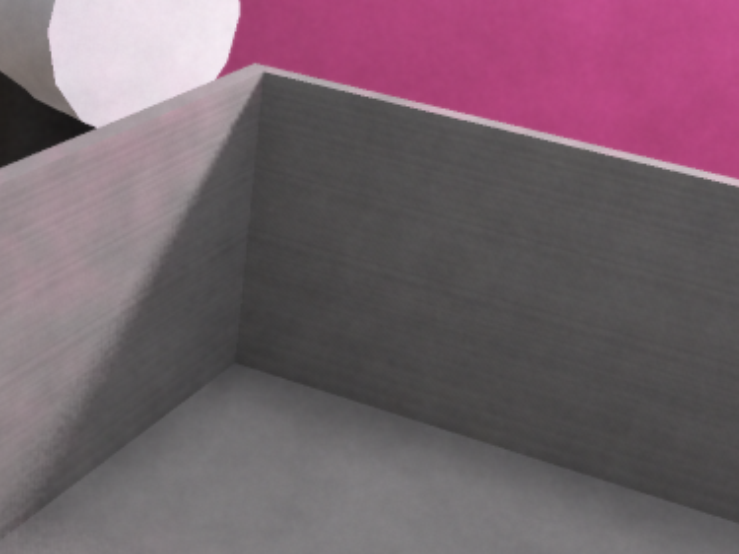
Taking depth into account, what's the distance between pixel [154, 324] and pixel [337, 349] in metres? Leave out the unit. 0.081
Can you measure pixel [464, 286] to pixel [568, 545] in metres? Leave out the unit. 0.098
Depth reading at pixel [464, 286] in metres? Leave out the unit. 0.542
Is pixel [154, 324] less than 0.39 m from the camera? No.
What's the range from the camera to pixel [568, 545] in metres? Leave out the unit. 0.502
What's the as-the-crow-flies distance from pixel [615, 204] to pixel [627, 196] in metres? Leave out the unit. 0.005
